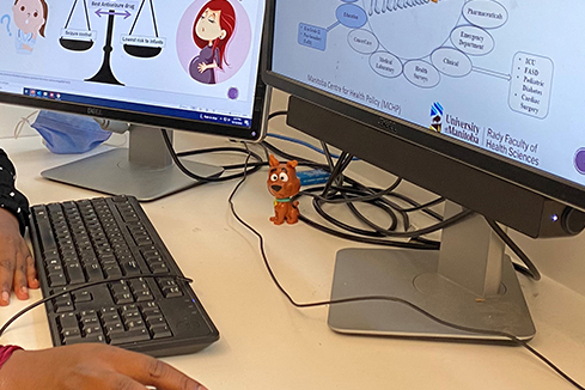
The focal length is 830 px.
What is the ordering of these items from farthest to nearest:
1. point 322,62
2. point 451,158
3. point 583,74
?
point 322,62
point 451,158
point 583,74

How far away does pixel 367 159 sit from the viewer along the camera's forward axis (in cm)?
92

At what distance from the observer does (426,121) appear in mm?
838

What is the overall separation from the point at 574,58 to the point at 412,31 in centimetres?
19

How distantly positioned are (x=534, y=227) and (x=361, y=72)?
0.88ft

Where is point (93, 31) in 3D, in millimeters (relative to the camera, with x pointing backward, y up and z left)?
(-1265, 256, 311)

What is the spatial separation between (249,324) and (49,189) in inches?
21.8

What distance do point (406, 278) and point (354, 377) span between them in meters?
0.20

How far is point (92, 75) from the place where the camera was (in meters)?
1.27

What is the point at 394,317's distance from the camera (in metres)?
0.87

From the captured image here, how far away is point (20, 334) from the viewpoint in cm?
84

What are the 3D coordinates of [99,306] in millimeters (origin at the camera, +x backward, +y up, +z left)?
(-851, -115, 198)

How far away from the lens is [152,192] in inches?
49.3

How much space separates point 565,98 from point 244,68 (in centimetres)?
57

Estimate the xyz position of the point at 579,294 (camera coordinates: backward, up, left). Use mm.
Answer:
(-973, -104, -304)

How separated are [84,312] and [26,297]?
4.7 inches

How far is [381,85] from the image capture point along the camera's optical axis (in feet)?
2.93

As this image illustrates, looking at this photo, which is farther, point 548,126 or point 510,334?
point 510,334

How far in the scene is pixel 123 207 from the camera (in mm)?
1126

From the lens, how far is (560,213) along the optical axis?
73 centimetres

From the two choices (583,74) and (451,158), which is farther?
(451,158)

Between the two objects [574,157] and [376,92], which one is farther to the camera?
[376,92]

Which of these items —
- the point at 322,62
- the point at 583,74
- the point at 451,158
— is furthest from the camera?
the point at 322,62
